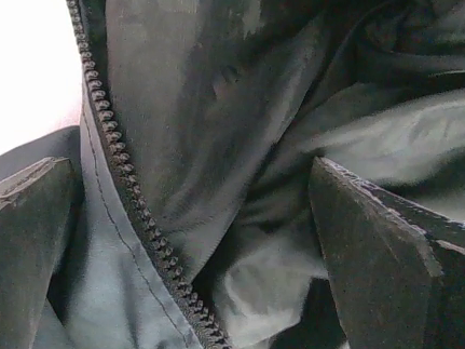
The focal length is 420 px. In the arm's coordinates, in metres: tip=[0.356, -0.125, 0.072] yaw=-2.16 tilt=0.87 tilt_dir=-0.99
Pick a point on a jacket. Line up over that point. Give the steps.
Jacket: pixel (288, 183)
Where the gripper would land: (187, 167)
Gap right in the image ≈ 0.025 m
Gap up in the image ≈ -0.003 m
Image right, in the arm's axes = (cos(yaw), sin(yaw)) = (cos(-2.16), sin(-2.16)) = (-0.556, -0.831)
Image up, in the arm's axes = (-sin(yaw), cos(yaw)) = (0.831, -0.556)
Move = gap right × image right + gap up × image up = 0.025 × (-0.556, -0.831) + (-0.003) × (0.831, -0.556) = (-0.016, -0.019) m
Target = tip + move = (0.356, -0.125) + (-0.016, -0.019) = (0.340, -0.144) m
Length of the move = √((-0.016)² + (-0.019)²) = 0.025 m
Lined up already (within 0.02 m)? 0.025 ≥ 0.02, so no
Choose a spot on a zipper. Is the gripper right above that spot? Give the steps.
Zipper: pixel (214, 339)
Where the gripper would land: (187, 167)
Gap right in the image ≈ -0.006 m (as if seen from straight overhead; perspective puts the point's pixel right of the landing spot)
Gap up in the image ≈ -0.043 m
Image right, in the arm's axes = (cos(yaw), sin(yaw)) = (cos(-2.16), sin(-2.16)) = (-0.556, -0.831)
Image up, in the arm's axes = (-sin(yaw), cos(yaw)) = (0.831, -0.556)
Move = gap right × image right + gap up × image up = -0.006 × (-0.556, -0.831) + (-0.043) × (0.831, -0.556) = (-0.032, 0.029) m
Target = tip + move = (0.356, -0.125) + (-0.032, 0.029) = (0.324, -0.096) m
Length of the move = √((-0.032)² + 0.029²) = 0.043 m
Lined up (within 0.02 m)? 0.043 ≥ 0.02, so no
